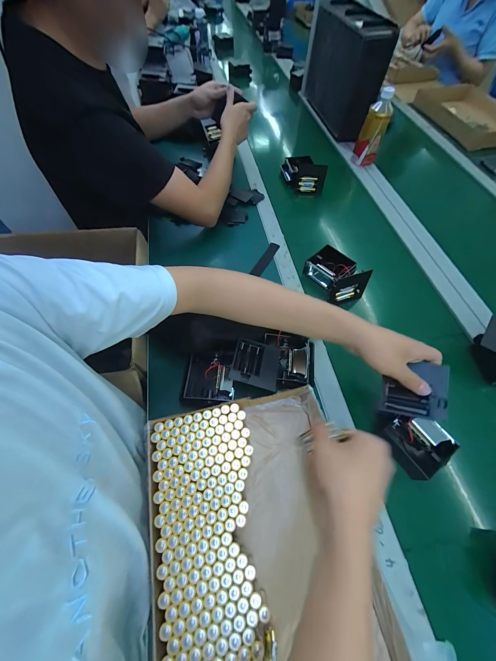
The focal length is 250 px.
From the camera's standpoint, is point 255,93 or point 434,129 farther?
point 255,93

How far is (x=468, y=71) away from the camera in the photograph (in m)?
1.422

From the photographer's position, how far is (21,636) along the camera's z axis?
0.147m

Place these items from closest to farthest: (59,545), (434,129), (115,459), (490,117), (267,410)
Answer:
(59,545), (115,459), (267,410), (434,129), (490,117)

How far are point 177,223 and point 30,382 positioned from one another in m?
0.585

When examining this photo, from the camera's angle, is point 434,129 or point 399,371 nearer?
point 399,371

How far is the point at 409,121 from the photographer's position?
41.62 inches

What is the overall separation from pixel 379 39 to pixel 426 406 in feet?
3.299

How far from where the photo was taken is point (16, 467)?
17.3 centimetres

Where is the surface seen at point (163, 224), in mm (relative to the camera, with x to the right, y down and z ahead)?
(-229, -289, 687)

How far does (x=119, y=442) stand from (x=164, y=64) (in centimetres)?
139.0

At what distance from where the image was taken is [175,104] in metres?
0.715

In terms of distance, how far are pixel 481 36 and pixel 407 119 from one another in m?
0.992

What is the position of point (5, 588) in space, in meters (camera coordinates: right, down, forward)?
(-0.143, 0.152, 0.148)

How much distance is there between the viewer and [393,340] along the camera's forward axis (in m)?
0.353

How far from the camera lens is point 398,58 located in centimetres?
155.8

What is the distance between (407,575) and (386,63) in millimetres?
1231

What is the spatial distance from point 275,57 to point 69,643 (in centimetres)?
224.5

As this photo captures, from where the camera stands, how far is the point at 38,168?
614 millimetres

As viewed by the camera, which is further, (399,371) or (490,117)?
(490,117)

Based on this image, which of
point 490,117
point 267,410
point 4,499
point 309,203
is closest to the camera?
point 4,499

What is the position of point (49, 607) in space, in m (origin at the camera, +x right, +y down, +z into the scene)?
(-0.130, 0.182, 0.165)

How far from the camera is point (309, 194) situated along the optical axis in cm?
76.5
